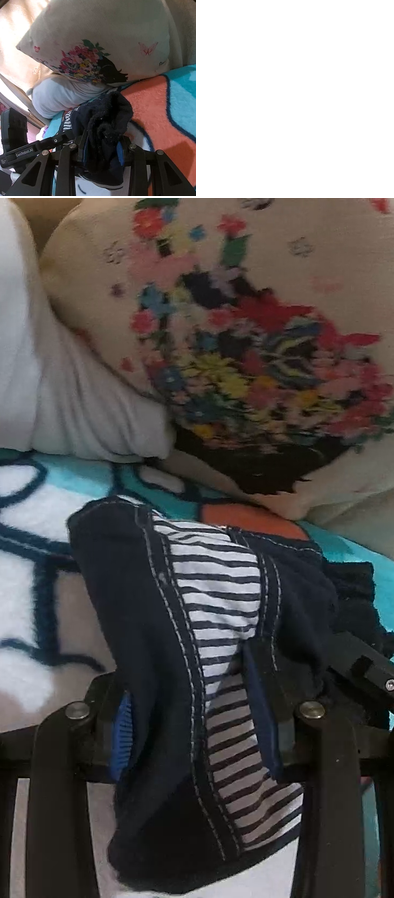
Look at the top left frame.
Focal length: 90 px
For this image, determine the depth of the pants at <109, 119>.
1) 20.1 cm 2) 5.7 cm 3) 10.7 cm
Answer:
3
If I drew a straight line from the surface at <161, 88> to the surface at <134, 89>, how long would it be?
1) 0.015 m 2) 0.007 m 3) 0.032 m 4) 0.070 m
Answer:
4
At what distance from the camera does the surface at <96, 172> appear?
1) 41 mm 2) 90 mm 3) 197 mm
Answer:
2
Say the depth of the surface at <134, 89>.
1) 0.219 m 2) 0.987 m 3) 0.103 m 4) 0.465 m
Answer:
1
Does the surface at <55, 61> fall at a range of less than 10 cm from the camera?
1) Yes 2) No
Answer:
2
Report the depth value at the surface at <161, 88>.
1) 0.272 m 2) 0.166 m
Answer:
2
